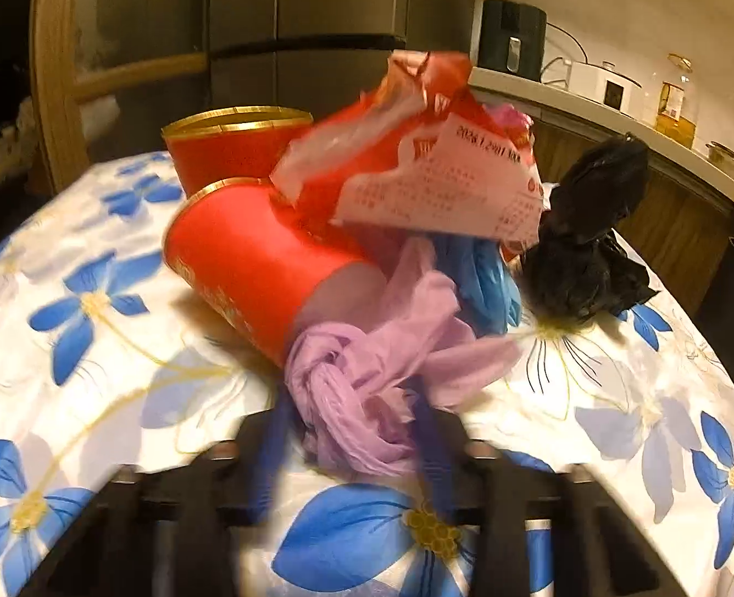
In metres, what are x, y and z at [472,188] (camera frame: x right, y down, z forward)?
(0.042, -0.043, 0.124)

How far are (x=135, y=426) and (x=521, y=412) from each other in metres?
0.157

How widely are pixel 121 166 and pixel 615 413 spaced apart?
0.571 m

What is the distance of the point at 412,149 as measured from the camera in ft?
0.356

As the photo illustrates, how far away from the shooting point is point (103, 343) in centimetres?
12.7

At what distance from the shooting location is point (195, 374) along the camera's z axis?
0.415ft

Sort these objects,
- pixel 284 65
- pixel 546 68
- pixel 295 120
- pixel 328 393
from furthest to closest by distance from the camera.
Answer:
pixel 546 68
pixel 284 65
pixel 295 120
pixel 328 393

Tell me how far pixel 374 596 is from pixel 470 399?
0.283 feet

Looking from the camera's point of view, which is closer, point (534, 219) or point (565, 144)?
point (534, 219)

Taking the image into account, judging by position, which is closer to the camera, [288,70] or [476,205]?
[476,205]

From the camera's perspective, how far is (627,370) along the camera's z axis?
148 millimetres

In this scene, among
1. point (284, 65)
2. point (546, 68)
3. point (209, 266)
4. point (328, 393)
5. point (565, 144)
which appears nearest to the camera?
point (328, 393)

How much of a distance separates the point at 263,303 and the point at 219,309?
2.8 cm

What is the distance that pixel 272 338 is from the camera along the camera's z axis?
0.108 metres

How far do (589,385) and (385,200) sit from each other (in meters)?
0.132

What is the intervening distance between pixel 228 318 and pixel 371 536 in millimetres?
93

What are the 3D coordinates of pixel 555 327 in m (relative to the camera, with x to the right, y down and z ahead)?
(0.105, 0.015, 0.168)

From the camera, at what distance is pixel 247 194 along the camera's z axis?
137 millimetres

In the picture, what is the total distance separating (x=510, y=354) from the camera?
122mm

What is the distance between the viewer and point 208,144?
0.449 feet

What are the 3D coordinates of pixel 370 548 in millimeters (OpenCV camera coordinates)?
(2, 78, 85)

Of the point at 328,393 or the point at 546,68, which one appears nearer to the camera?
the point at 328,393

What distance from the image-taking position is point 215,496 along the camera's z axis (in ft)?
0.200
